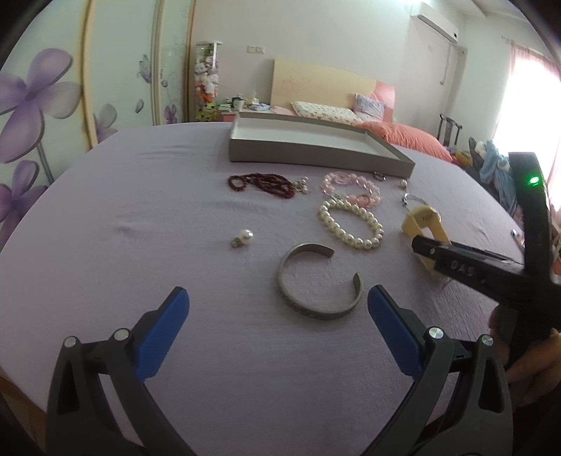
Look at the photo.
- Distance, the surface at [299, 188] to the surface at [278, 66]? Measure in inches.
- 85.7 inches.
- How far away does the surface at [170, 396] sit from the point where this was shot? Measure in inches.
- 3.3 inches.
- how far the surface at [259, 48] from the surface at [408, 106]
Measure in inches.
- 80.1 inches.
